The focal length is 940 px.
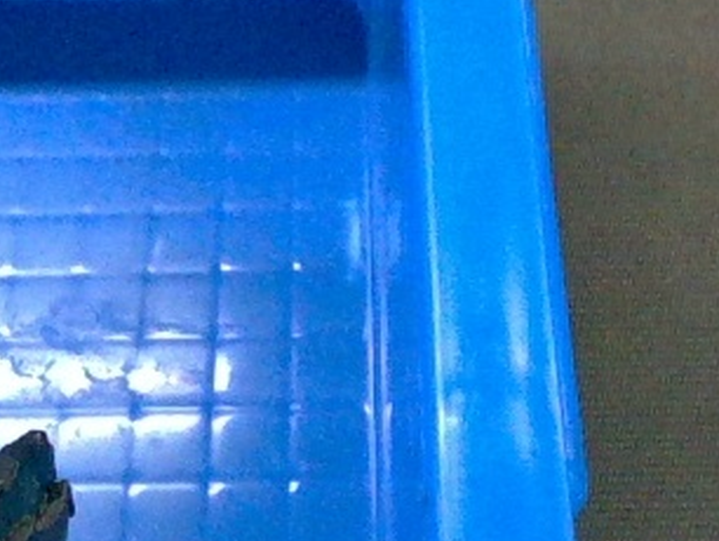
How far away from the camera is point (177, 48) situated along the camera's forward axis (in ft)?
1.05

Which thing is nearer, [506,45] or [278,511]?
[506,45]

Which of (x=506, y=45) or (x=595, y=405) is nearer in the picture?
(x=506, y=45)

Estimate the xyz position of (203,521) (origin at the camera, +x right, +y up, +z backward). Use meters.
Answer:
(-0.042, -0.068, -0.256)

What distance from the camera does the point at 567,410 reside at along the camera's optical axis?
9.8 cm

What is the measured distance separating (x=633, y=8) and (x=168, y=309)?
0.20m

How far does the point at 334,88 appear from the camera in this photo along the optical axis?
1.022 ft

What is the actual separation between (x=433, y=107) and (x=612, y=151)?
217mm

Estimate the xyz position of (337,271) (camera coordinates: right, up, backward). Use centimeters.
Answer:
(-0.7, 0.0, -28.6)

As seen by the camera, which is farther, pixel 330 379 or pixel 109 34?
pixel 109 34

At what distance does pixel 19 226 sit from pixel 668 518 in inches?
8.35

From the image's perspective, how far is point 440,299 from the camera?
4.28 inches

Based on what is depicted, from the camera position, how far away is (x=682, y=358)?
283 millimetres

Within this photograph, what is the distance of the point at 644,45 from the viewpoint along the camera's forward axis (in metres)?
0.34

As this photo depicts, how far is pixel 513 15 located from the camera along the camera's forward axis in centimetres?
11.8

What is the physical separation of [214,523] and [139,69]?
15.4 centimetres

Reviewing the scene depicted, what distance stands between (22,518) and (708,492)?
0.22 m

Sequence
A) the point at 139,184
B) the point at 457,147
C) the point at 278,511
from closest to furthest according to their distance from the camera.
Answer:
the point at 457,147, the point at 278,511, the point at 139,184

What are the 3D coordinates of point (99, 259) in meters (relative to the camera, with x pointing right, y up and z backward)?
(-0.080, 0.003, -0.290)

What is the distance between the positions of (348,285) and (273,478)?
0.06 m

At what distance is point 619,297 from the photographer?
29.3 centimetres

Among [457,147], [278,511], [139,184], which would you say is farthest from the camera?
[139,184]

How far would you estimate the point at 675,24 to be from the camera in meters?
0.34
